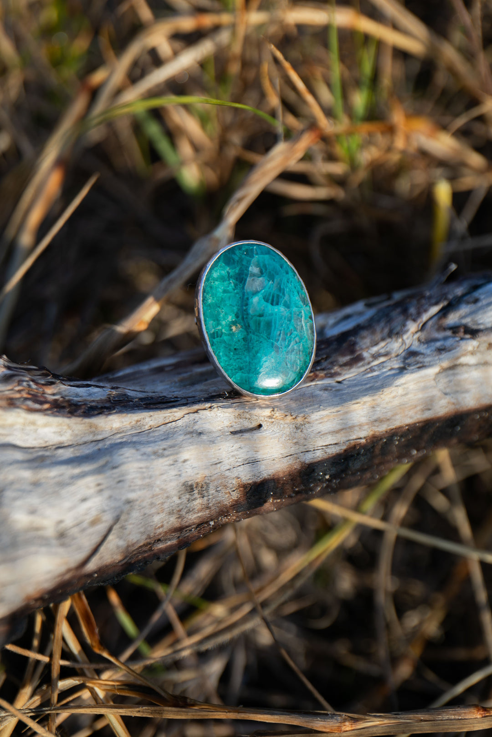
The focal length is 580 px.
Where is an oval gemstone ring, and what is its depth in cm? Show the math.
Pixel: (255, 318)
Edge pixels: (233, 243), (277, 395)
Apparent size = sqrt((277 - 233)^2 + (395 - 243)^2) = 158 px
Actual size: about 2.7 cm
Depth = focal length * actual size / apparent size = 580 * 2.7 / 158 = 9.9 cm
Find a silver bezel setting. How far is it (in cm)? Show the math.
Pixel: (203, 330)
Edge pixels: (221, 249), (264, 398)
Apparent size = sqrt((264 - 221)^2 + (398 - 249)^2) = 155 px
Actual size: about 2.5 cm
Depth = focal length * actual size / apparent size = 580 * 2.5 / 155 = 9.4 cm
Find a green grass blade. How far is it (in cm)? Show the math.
Pixel: (166, 101)
Edge pixels: (85, 118), (274, 118)
Apparent size = 274 - 85 = 189 px
Actual size: about 3.6 cm
Depth = focal length * actual size / apparent size = 580 * 3.6 / 189 = 11.0 cm
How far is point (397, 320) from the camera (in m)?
0.101
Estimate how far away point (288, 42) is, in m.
0.149
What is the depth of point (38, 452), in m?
0.078
